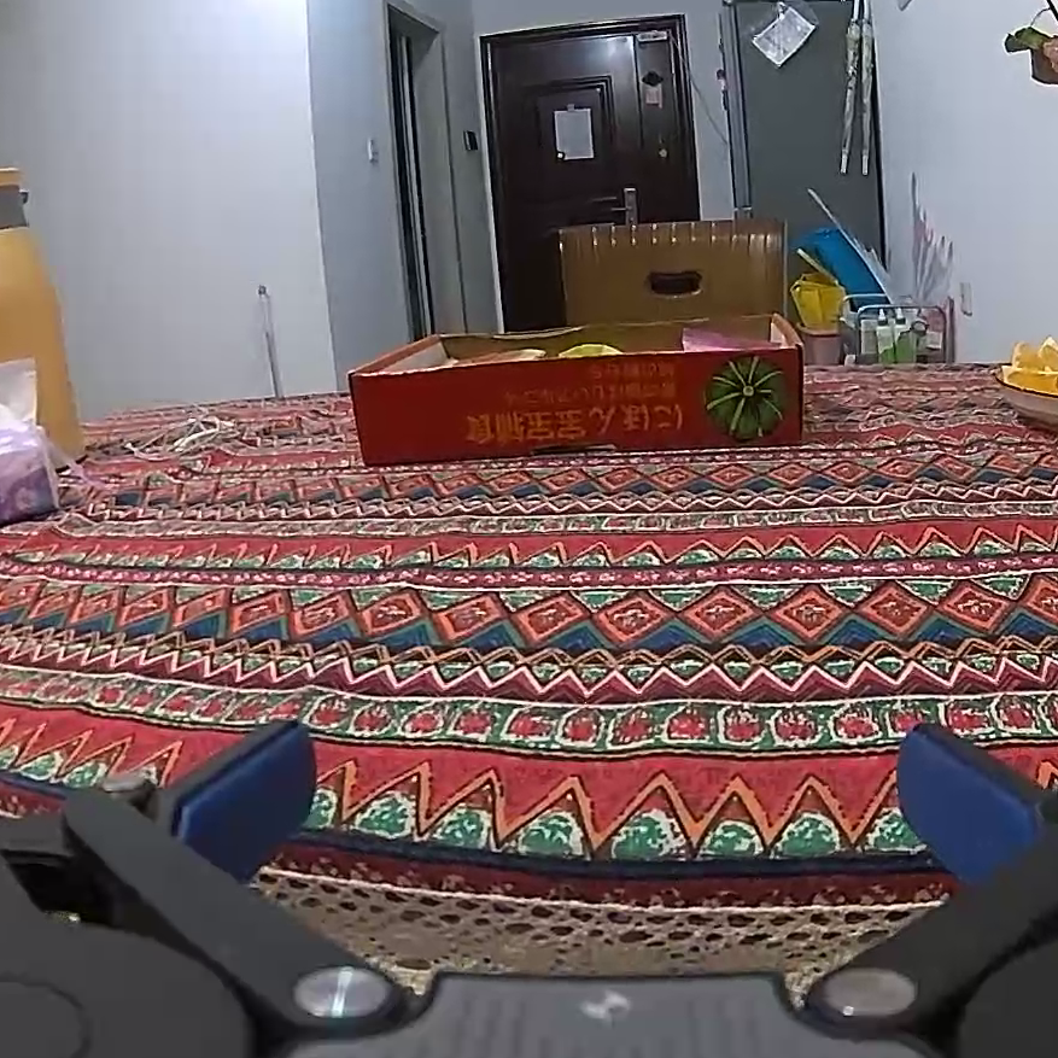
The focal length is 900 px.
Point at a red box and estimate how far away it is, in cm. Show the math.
Location: (428, 402)
Endpoints: (352, 402), (802, 378)
Size in the image = √((802 − 352)² + (402 − 378)²) = 451 px
Real size ≈ 32.4 cm
Distance = focal length × real size / size in the image = 900 × 32.4 / 451 = 64.7 cm
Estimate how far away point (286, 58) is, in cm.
273.8
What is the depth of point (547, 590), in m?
0.406
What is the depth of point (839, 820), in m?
0.230
